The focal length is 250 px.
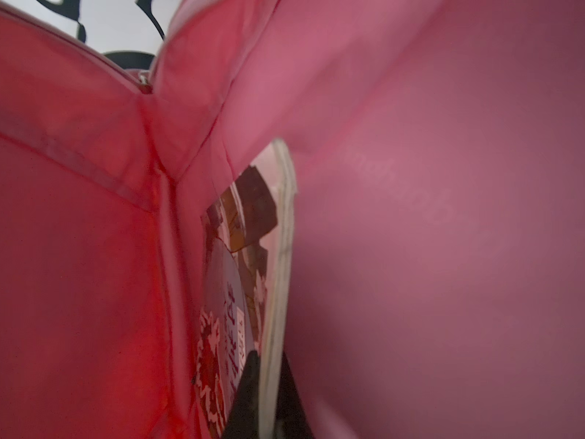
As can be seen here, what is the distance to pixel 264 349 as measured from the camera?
0.247 feet

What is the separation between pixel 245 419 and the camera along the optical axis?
2.50 inches

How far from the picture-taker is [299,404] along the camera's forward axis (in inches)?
2.61

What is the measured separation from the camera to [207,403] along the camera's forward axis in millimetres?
165

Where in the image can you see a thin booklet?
[230,322]

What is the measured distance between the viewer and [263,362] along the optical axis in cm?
7.5

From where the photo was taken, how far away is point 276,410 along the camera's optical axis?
6.6cm

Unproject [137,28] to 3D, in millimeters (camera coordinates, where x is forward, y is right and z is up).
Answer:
(423, -283, 327)

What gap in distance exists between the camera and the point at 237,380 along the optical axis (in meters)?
0.119

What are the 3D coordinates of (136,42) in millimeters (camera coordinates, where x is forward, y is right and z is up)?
(452, -305, 324)

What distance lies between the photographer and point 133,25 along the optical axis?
415mm
